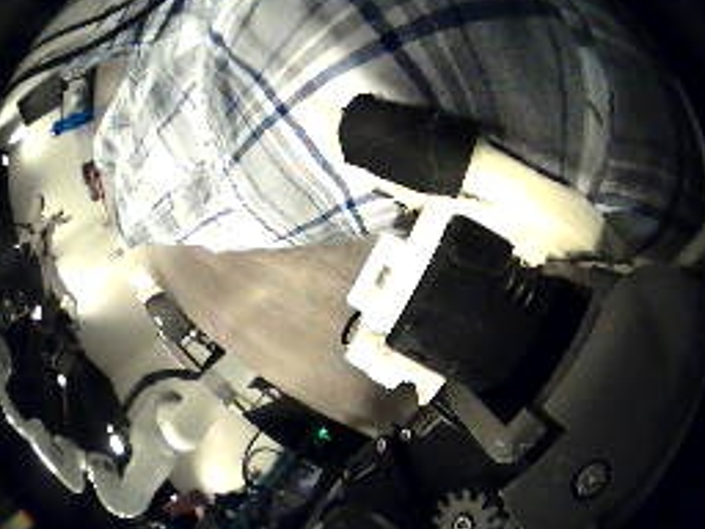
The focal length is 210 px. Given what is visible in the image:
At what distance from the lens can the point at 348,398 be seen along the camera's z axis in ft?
0.632

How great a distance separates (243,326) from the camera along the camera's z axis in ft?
0.715

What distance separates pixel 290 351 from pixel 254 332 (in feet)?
0.171

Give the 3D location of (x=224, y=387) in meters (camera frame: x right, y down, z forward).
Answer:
(-0.283, 0.277, 0.372)

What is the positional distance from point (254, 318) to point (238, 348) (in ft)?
0.512

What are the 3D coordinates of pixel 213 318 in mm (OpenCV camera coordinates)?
(-212, 83, 272)

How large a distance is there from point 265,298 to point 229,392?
15.71 inches

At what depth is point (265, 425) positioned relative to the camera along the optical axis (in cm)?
41.4

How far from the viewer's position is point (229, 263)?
0.156m

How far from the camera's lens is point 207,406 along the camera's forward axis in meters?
0.326

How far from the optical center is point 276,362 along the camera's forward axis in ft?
0.757

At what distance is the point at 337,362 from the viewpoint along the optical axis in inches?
6.25

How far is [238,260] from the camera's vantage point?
5.80 inches

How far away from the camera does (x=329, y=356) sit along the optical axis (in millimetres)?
159

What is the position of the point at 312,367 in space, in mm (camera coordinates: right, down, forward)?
(-38, 101, 188)
